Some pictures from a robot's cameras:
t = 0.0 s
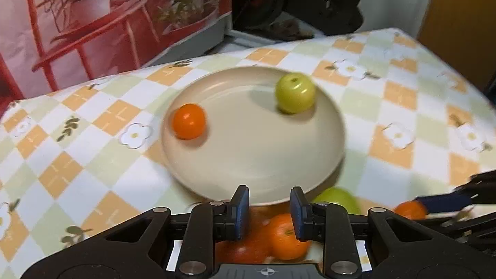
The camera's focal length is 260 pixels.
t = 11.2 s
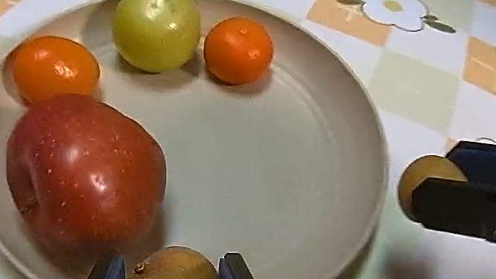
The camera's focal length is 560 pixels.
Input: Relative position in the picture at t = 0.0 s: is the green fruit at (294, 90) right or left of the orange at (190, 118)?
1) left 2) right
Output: 2
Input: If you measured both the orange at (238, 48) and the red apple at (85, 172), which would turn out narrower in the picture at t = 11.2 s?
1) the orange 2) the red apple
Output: 1
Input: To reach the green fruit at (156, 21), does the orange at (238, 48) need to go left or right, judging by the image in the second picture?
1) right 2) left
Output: 2
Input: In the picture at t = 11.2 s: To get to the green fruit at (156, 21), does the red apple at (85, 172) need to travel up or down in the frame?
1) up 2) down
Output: 1
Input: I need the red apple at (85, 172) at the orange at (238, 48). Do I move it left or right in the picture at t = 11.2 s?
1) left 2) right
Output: 2
